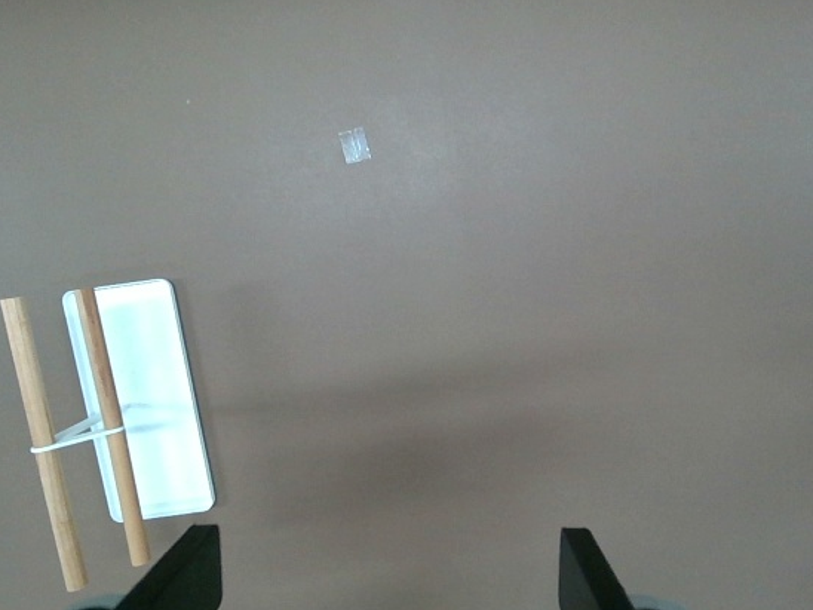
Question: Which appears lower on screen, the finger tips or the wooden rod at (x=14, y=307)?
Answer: The finger tips

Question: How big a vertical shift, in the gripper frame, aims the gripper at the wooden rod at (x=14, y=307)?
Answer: 4.8 centimeters up

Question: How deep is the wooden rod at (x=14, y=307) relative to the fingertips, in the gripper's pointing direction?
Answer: About 27.3 centimeters

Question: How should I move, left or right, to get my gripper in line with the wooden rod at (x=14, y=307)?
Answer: Left

